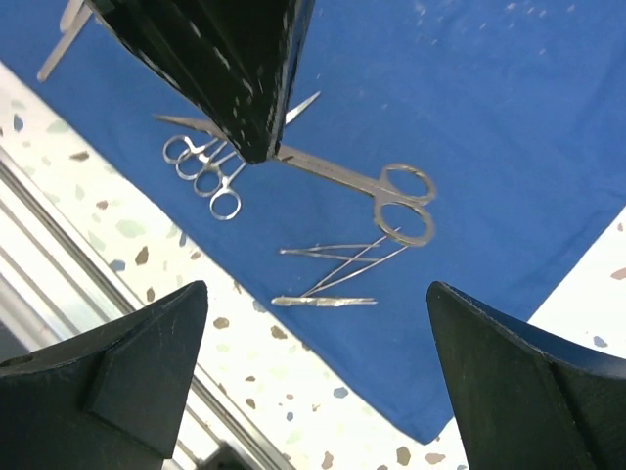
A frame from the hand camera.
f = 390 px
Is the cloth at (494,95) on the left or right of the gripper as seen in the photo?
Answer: right
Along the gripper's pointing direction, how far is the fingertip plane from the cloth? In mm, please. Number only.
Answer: 289
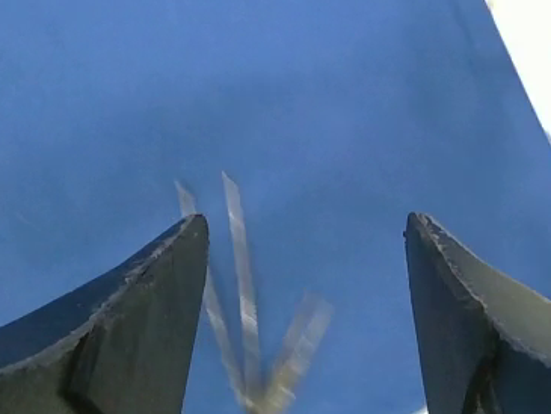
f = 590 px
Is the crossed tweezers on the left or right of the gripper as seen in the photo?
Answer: left
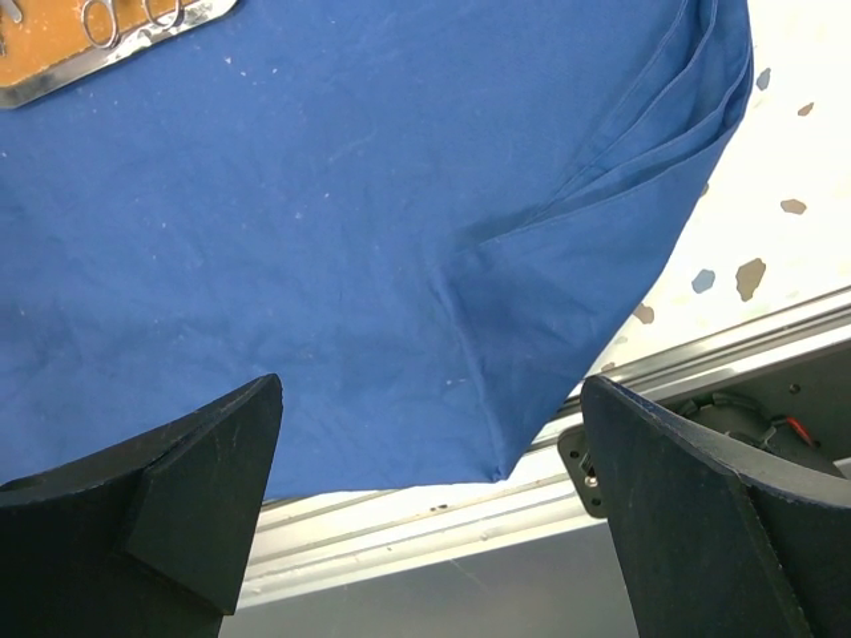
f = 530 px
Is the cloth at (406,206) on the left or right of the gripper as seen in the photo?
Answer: left
